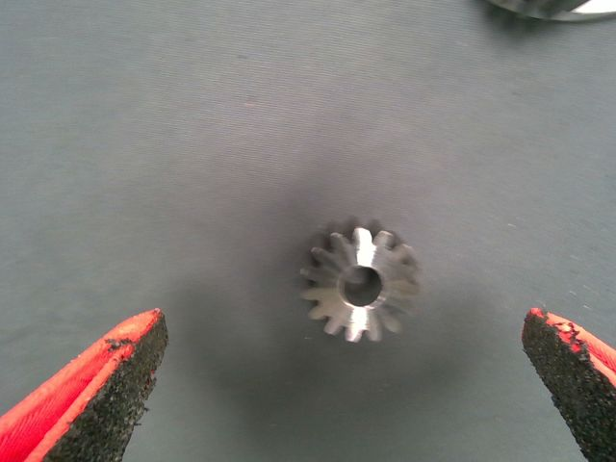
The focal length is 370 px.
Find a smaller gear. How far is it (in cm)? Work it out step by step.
Position in the image: (362, 274)
Opposite edges: (335, 333), (383, 230)
Size in pixels = sqrt((383 - 335)**2 + (333 - 230)**2) = 114 px
Physical size ~ 4.0 cm
Depth = focal length * physical size / size in pixels = 370 * 4.0 / 114 = 13.0 cm
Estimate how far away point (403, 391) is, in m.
0.161
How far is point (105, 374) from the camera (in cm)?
7.0
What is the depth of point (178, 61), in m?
0.133
